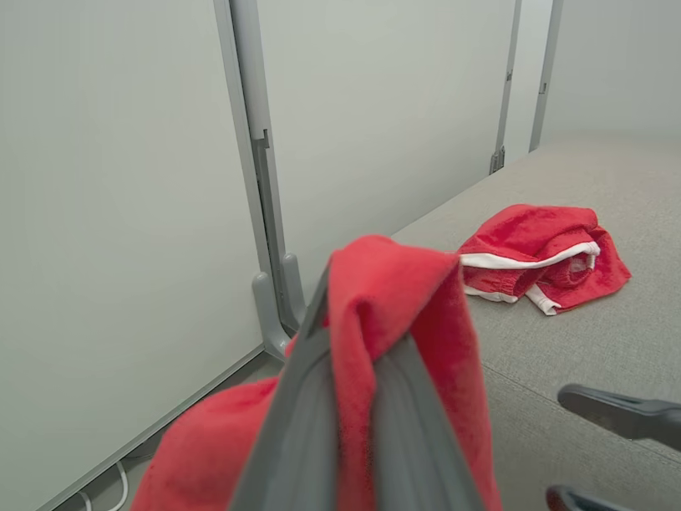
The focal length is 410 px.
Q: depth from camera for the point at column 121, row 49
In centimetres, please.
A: 50.2 cm
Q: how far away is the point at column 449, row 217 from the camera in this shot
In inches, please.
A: 27.3 in
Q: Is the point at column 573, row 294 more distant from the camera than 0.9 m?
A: nope
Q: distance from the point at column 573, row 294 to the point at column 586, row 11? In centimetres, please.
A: 111.6 cm
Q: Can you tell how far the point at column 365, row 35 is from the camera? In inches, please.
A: 31.9 in
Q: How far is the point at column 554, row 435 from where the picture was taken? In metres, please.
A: 0.379 m
